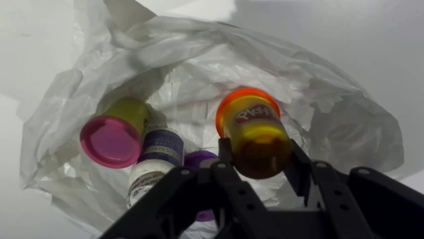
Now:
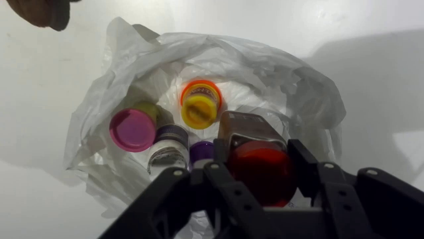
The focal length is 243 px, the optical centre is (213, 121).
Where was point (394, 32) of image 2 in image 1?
out of view
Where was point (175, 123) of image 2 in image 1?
[168, 127]
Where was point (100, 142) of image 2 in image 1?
[72, 149]
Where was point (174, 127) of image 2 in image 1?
[166, 135]
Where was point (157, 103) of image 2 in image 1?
[147, 101]
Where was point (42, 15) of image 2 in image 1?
out of view
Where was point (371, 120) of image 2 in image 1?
[411, 143]
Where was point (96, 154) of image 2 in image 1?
[67, 164]
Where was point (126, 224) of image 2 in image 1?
on the gripper
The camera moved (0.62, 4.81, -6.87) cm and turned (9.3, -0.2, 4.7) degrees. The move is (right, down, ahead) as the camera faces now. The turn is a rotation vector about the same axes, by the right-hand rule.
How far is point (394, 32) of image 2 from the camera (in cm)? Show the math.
In image 1: out of view, so can't triangulate
Depth: about 27.9 cm
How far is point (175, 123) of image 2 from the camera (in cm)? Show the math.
In image 1: (168, 127)
Lens distortion: small
Corrected for the turn = (168, 127) rotated by (-9.3, 0.2, -4.7) degrees = (170, 171)
Disparity in y = 171 - 123 = 48 px
Pixels from centre = 171 - 121 = 50 px
Depth = (focal length * move down - pixels from centre * move ahead) / disparity = (243 * 4.81 - 50 * (-6.87)) / 48 = (1168.83 - (-343.5)) / 48 = 1512.33 / 48 = 31.5 cm
